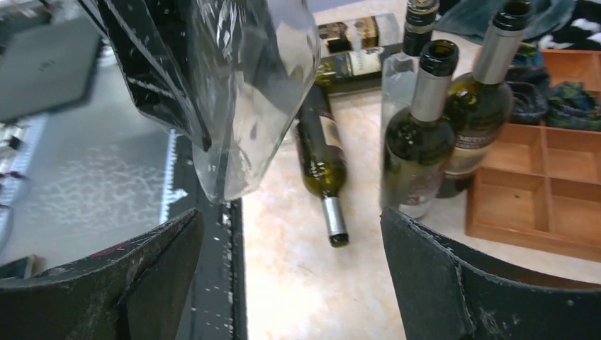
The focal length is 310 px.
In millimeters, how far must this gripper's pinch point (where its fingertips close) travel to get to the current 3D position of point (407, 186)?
241

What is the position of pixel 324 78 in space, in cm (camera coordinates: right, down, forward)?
(4.4, -17.0, 55.9)

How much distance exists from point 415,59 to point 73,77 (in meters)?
0.885

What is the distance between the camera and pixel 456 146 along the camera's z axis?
348 millimetres

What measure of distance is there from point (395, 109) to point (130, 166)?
20.56 inches

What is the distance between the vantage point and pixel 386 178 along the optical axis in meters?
0.376

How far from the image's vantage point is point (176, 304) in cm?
11.5

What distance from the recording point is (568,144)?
0.463 meters

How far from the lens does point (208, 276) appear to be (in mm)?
476

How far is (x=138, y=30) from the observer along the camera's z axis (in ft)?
0.533

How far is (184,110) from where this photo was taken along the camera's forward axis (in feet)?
0.556

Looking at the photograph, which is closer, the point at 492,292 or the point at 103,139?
the point at 492,292

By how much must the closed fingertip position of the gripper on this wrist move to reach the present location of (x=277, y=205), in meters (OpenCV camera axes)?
(-0.035, 0.036, 0.369)

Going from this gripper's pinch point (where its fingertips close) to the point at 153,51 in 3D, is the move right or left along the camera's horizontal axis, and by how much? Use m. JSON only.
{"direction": "left", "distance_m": 0.076}

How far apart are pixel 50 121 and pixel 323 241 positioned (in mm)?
732

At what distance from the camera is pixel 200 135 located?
0.547 ft

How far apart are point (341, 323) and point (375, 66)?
425 millimetres

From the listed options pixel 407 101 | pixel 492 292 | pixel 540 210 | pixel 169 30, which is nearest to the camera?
pixel 492 292

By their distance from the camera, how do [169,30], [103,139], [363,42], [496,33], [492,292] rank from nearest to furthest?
[492,292]
[169,30]
[496,33]
[363,42]
[103,139]

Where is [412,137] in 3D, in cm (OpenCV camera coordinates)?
(11.2, -3.4, 30.5)

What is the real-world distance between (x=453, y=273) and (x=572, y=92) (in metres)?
0.531

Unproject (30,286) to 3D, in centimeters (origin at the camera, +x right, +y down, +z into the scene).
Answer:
(-5.1, 2.2, 5.8)

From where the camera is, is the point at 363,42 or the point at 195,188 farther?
the point at 363,42

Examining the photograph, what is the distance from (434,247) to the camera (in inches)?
3.73

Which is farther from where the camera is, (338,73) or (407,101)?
(338,73)

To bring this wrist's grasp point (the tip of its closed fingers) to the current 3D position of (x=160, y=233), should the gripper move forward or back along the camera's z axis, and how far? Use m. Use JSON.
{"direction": "back", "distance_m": 0.043}

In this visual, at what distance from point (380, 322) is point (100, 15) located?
43.0 centimetres
